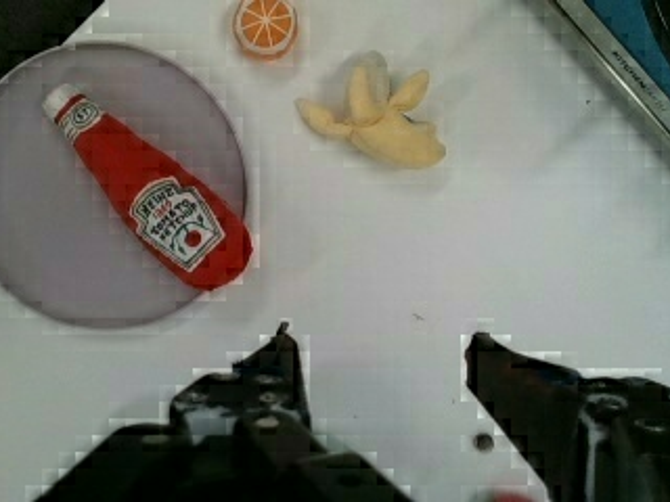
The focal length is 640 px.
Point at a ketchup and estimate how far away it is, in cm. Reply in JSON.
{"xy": [147, 191], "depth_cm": 50.1}
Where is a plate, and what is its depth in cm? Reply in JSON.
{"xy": [26, 252], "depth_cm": 55.4}
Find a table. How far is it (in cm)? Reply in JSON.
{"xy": [457, 241], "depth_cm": 58.2}
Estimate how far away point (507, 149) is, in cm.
58.6
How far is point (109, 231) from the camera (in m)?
0.56
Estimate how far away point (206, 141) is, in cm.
55.9
